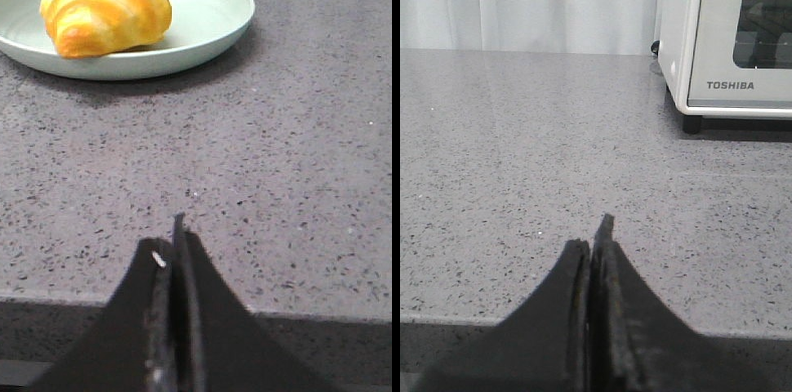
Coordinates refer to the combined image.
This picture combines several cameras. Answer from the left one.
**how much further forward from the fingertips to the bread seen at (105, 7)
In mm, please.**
187

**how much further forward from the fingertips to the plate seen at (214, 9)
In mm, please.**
311

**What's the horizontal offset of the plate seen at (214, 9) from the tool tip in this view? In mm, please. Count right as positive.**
38

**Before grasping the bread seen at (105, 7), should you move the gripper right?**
no

